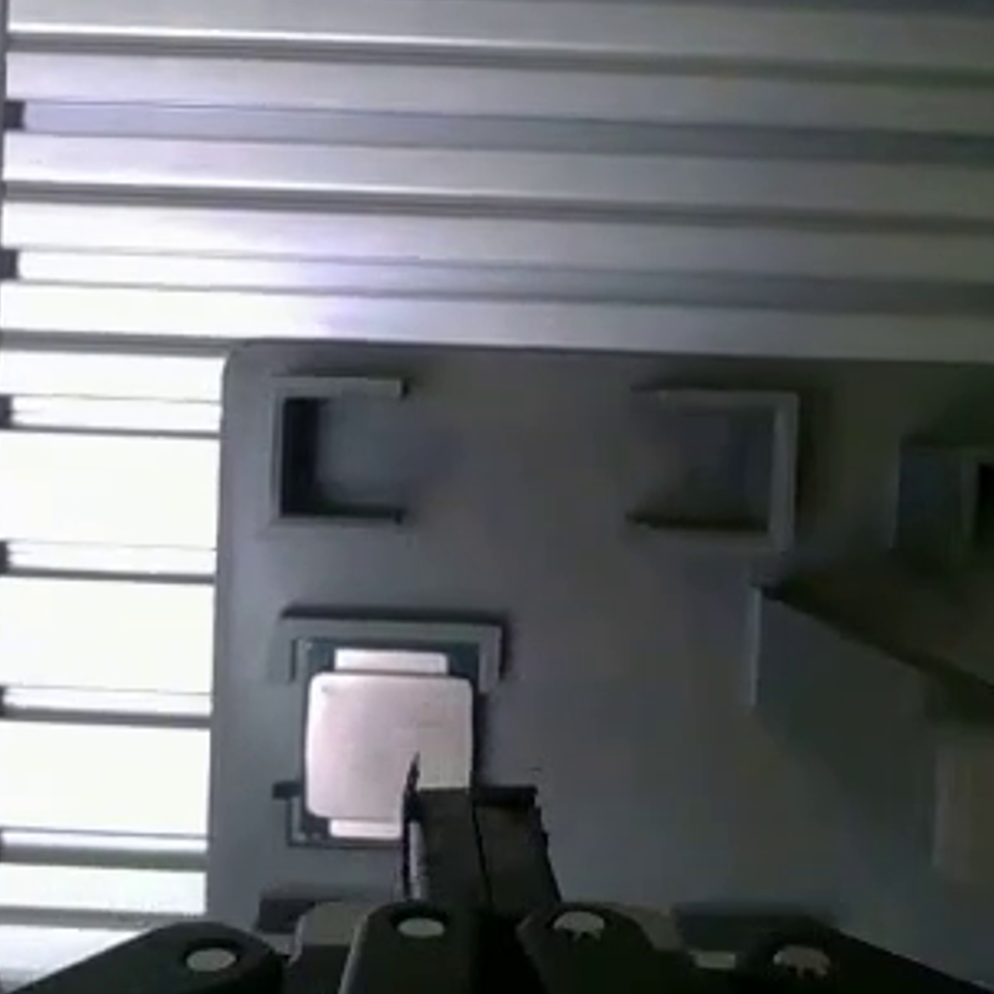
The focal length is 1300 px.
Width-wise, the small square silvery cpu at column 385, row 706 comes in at 4.3 cm.
